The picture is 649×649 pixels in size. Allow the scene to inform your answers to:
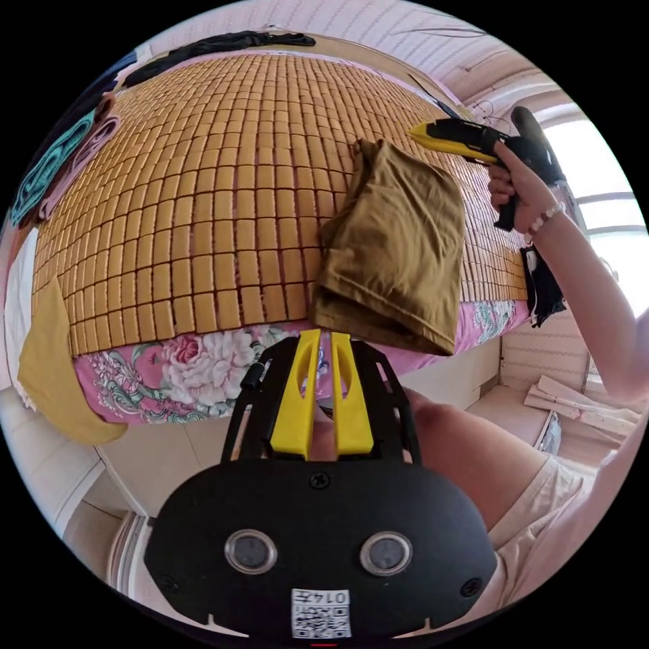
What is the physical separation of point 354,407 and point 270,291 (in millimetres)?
131

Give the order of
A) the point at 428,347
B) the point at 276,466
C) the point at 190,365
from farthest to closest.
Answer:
the point at 428,347
the point at 190,365
the point at 276,466

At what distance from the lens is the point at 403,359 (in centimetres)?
23.0

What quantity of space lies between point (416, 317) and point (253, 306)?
162 millimetres

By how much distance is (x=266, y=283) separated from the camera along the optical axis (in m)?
0.164

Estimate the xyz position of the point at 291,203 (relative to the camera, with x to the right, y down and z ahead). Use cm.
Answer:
(-3.7, -13.0, 16.7)

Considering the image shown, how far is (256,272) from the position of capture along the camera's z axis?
161 mm

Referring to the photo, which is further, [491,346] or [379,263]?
[491,346]

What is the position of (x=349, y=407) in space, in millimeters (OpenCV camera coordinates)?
(9, 31, 74)

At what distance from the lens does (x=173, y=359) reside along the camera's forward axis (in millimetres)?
137

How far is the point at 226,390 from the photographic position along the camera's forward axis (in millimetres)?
159

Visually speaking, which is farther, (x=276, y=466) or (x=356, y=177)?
(x=356, y=177)

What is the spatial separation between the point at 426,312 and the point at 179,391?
0.269 m

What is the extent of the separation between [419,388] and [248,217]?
99.3 cm

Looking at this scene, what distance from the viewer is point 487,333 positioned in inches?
12.31

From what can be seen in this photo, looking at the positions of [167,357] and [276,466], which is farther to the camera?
[167,357]

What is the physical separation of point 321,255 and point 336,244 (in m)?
0.020

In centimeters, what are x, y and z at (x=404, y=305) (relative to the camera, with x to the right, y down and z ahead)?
(8.0, -2.6, 18.5)

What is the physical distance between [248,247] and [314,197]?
0.091m

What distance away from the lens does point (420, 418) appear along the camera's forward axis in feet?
1.034

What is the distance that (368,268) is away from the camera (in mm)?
170

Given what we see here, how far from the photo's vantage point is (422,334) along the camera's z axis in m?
0.196

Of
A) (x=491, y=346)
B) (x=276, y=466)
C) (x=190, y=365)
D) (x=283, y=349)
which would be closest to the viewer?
(x=276, y=466)
